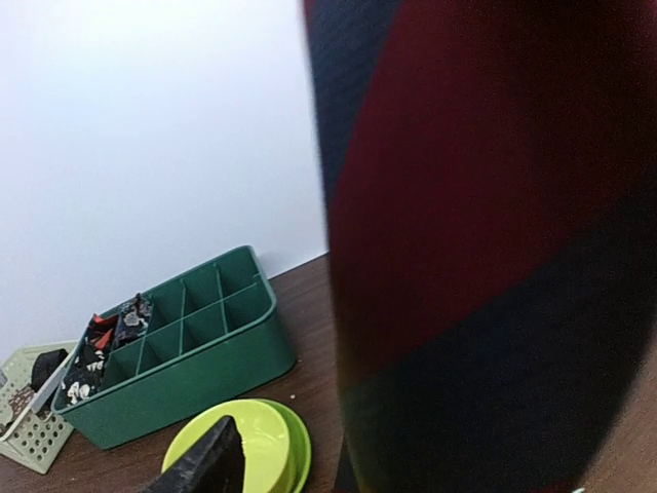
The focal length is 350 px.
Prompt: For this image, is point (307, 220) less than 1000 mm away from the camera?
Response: Yes.

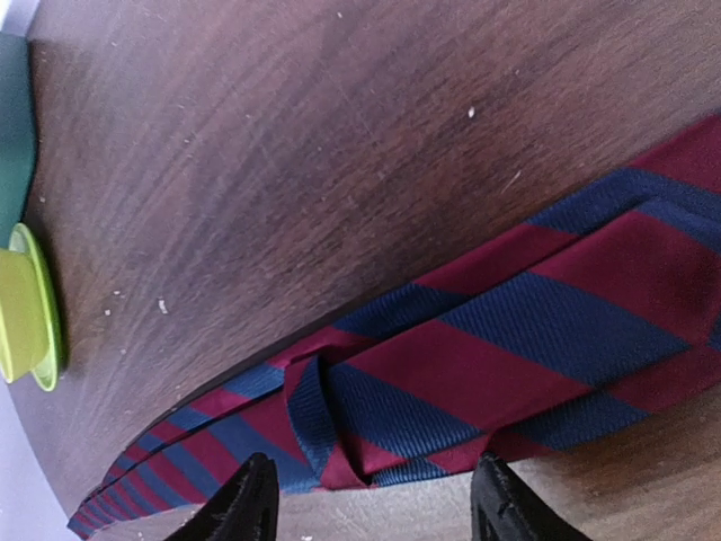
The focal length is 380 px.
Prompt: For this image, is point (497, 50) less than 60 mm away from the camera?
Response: No.

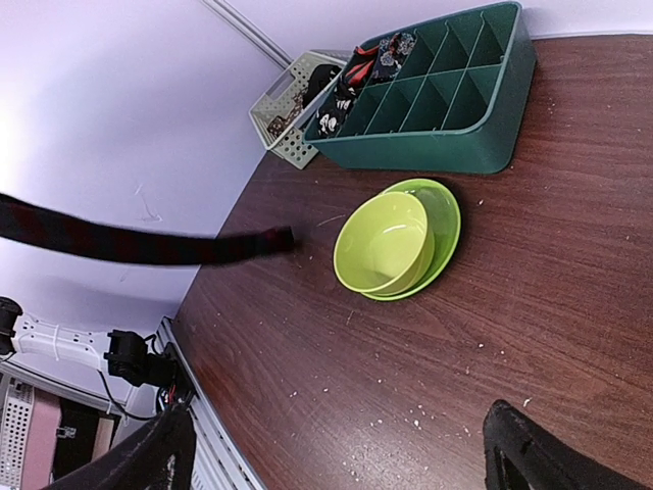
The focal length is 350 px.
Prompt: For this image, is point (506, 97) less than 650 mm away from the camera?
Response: Yes.

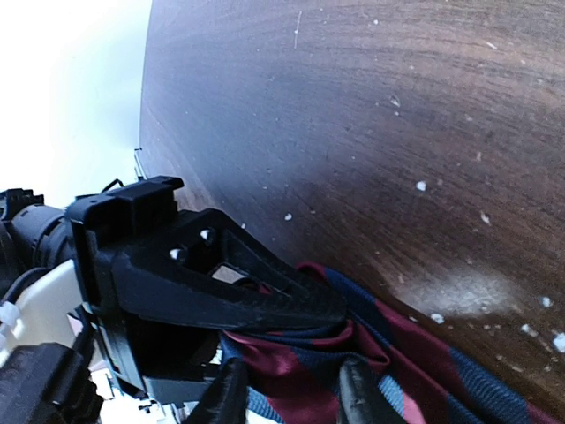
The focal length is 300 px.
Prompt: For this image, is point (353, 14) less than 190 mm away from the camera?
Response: Yes.

